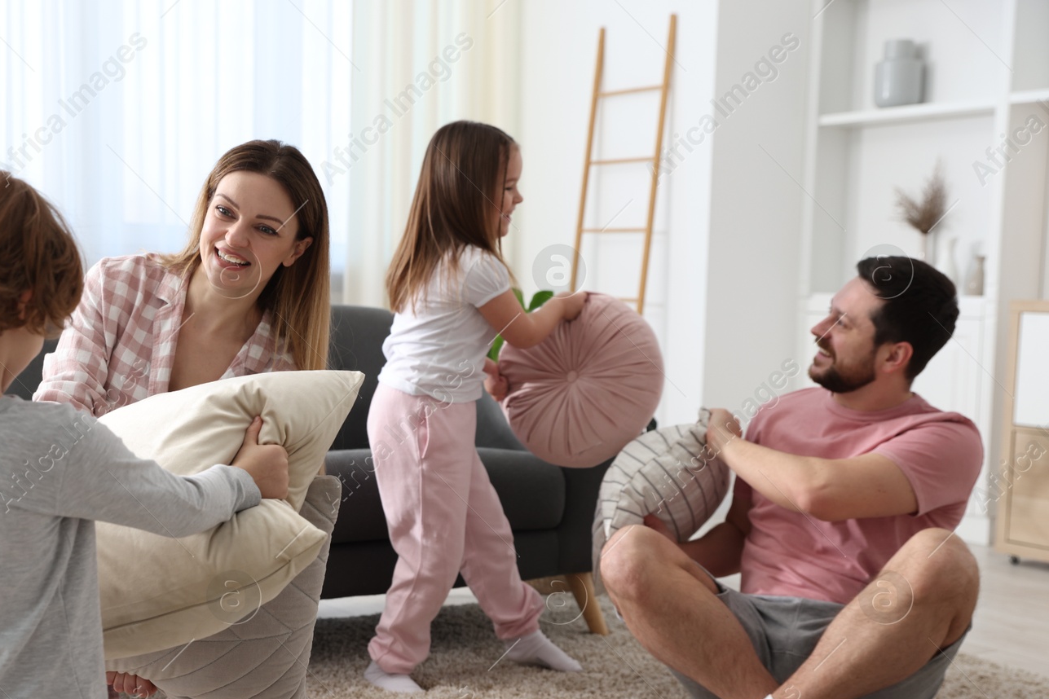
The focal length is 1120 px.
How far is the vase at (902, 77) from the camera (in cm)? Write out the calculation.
Edges: (899, 39), (899, 105)
Physical span: about 24.6 cm
Apparent span = 105 - 39 = 66 px
Depth = focal length * physical span / apparent span = 1120 * 24.6 / 66 = 417.5 cm
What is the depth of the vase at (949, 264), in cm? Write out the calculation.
Edges: (954, 237), (959, 292)
Physical span: about 19.6 cm
Apparent span = sqrt((959 - 954)^2 + (292 - 237)^2) = 55 px
Depth = focal length * physical span / apparent span = 1120 * 19.6 / 55 = 399.1 cm
